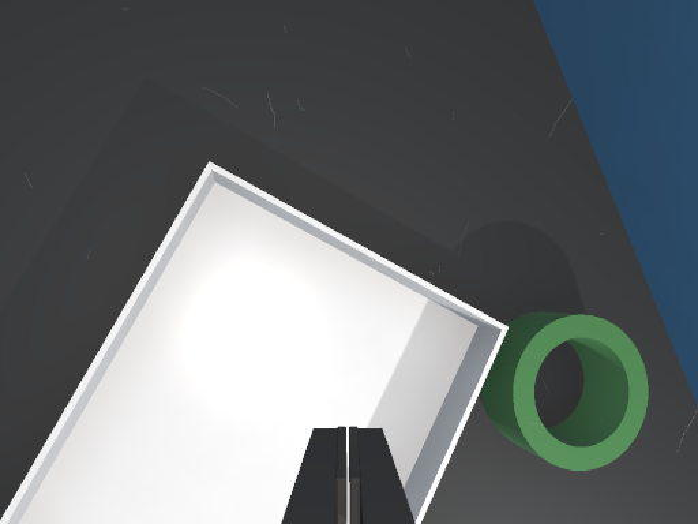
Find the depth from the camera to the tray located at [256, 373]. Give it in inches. 13.5
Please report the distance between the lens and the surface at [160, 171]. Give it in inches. 13.4
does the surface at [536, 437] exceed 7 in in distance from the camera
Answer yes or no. yes
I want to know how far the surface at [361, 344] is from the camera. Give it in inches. 14.2
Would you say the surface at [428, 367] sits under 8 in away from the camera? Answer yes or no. no
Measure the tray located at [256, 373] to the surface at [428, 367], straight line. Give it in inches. 5.0
